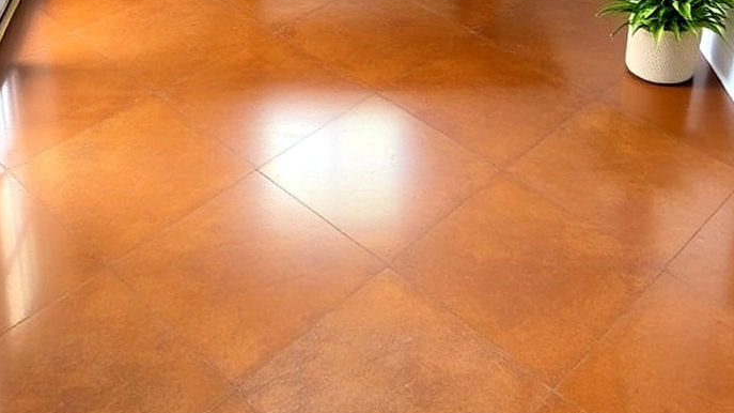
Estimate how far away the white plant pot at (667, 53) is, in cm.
340.6
